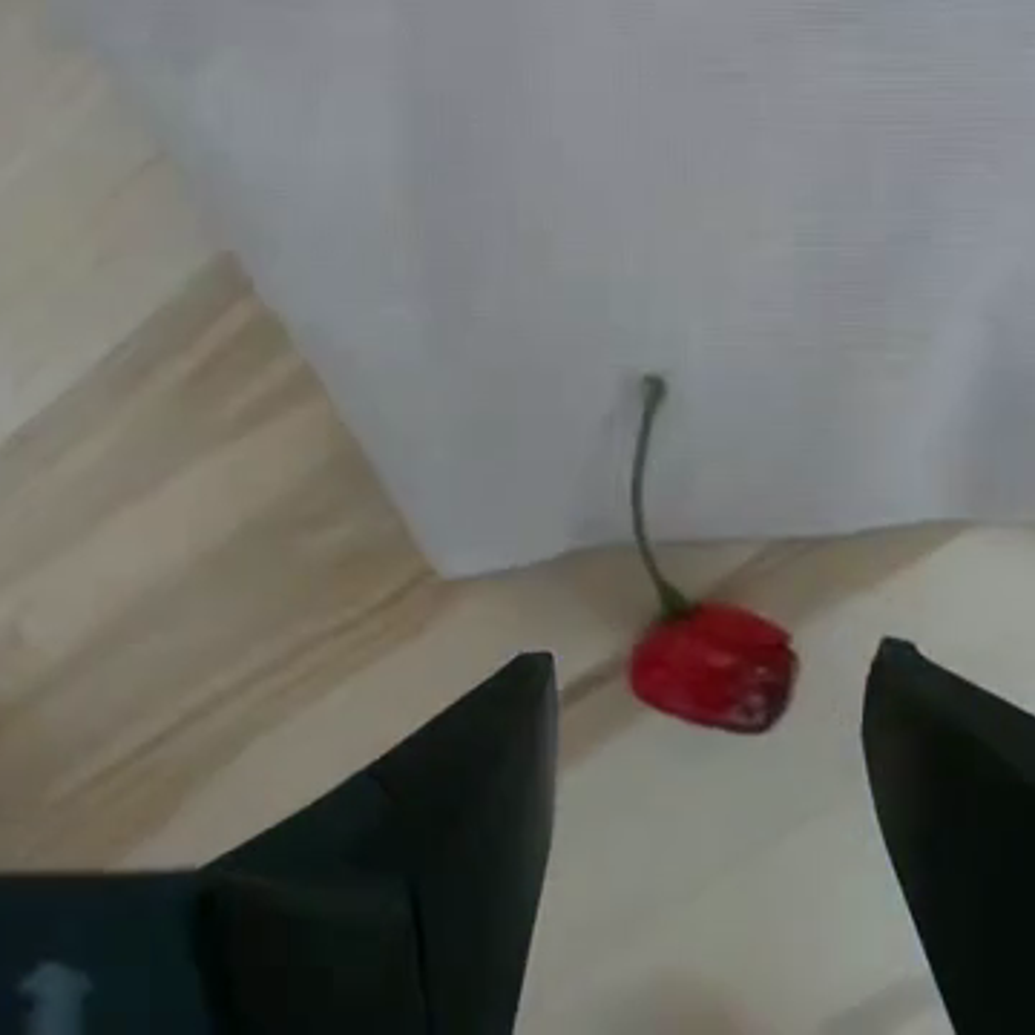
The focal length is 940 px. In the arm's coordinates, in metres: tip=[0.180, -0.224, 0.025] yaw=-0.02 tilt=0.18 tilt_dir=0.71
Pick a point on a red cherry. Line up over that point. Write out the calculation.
Red cherry: pixel (714, 668)
Spot straight below the gripper: (652, 597)
Error right in the image ≈ 0.007 m
Error up in the image ≈ -0.008 m
Image right, in the arm's axes = (cos(yaw), sin(yaw)) = (cos(-0.02), sin(-0.02)) = (1.000, -0.020)
Image up, in the arm's axes = (-sin(yaw), cos(yaw)) = (0.020, 1.000)
Move = error right × image right + error up × image up = 0.007 × (1.000, -0.020) + (-0.008) × (0.020, 1.000) = (0.007, -0.008) m
Goal = tip + move = (0.180, -0.224) + (0.007, -0.008) = (0.187, -0.232) m
Length of the move = √(0.007² + (-0.008)²) = 0.011 m
Lined up before moving (within 0.02 m)? 0.011 < 0.02, so yes
